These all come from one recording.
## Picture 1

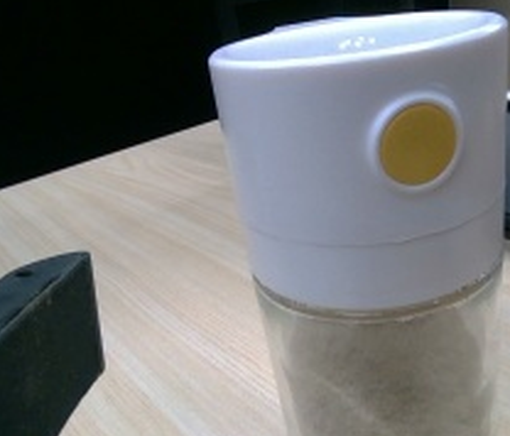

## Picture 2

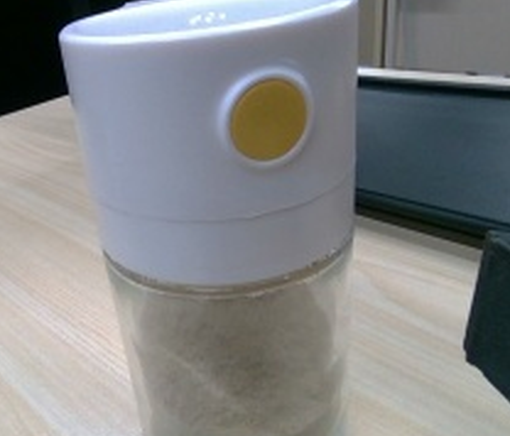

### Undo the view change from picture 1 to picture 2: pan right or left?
Left

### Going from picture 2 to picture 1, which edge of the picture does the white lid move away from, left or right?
Left

